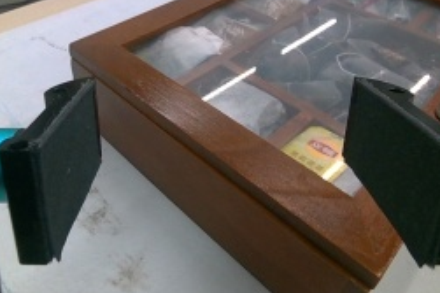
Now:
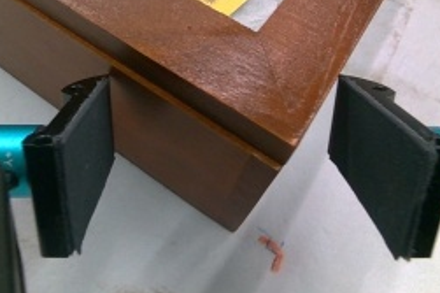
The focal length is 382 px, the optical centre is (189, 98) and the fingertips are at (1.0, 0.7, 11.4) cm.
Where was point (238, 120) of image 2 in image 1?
[340, 255]
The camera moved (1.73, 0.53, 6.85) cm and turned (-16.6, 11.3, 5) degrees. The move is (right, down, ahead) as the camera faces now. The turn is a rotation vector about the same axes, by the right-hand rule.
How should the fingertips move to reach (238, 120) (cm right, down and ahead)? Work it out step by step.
Same point in image 1: (340, 255)
Lens distortion: small, but there's too little parallax to triangulate reliably
Depth ≈ 8.2 cm
Right of the camera = (x - centre x) × depth / focal length = (238 - 189) × 8.2 / 382 = 1.1 cm
Down from the camera = (y - centre y) × depth / focal length = (120 - 98) × 8.2 / 382 = 0.5 cm
From the fingertips = (right, down, depth) - fingertips = (1.1, 0.5, 8.2) - (1.0, 0.7, 11.4) = (0.1, -0.2, -3.2) cm
Would closing now pinch that exact spot? maybe
